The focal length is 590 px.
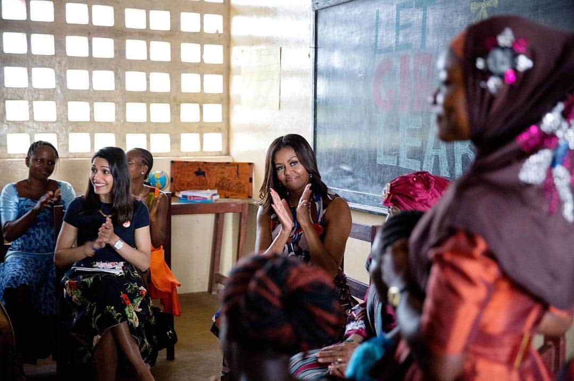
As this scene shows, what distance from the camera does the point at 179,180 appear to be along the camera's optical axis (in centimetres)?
504

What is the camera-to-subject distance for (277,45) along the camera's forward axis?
15.1 feet

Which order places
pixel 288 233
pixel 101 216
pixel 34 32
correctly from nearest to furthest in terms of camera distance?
pixel 288 233
pixel 101 216
pixel 34 32

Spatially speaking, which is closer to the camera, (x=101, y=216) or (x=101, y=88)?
(x=101, y=216)

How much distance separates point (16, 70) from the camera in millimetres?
4684

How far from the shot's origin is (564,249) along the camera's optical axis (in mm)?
928

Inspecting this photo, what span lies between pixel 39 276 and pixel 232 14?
2950 millimetres

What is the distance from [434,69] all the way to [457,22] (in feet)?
0.83

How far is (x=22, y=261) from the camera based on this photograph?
357 cm

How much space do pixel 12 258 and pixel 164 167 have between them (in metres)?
1.77

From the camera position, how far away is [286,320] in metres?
0.95

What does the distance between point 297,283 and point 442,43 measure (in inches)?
87.5

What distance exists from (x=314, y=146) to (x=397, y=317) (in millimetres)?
3075

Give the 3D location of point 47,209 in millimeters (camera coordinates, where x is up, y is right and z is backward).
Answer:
(-126, -1560, -3809)

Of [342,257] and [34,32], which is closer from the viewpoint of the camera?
[342,257]

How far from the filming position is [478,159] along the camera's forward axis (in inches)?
38.1

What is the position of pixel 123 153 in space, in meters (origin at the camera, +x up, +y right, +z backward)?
(0.21, -0.91, -3.26)

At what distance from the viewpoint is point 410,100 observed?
312 centimetres

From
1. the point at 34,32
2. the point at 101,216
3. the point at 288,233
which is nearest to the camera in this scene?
the point at 288,233

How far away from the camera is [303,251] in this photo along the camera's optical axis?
2684 millimetres

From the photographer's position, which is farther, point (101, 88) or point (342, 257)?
point (101, 88)

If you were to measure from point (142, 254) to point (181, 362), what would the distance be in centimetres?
88

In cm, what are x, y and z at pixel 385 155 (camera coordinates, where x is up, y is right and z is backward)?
(20, 56, -336)
